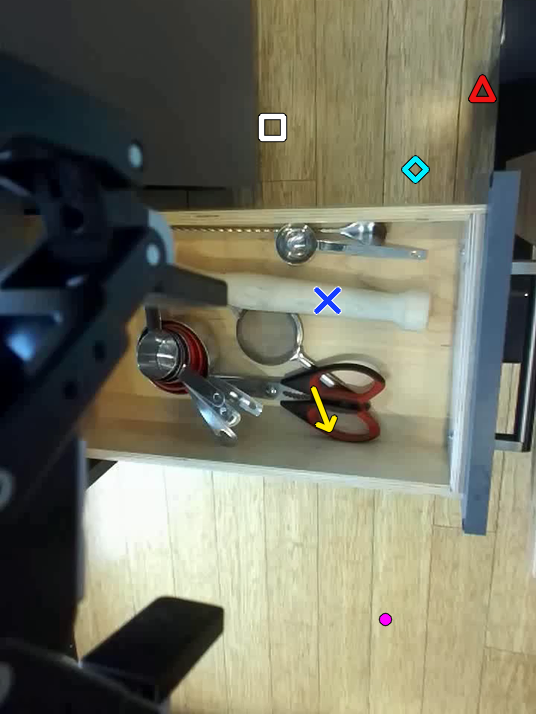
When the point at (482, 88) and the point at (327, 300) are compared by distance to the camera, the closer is the point at (327, 300).
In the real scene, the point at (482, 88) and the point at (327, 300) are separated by 682 mm, point to point.
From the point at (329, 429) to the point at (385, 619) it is 1106 mm.
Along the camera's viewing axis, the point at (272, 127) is 1132 mm out.
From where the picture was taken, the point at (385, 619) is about 1518 mm away.
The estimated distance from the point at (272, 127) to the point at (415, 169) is 307 mm.
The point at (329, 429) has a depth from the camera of 650 mm.
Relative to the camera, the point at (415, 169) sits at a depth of 1086 mm.
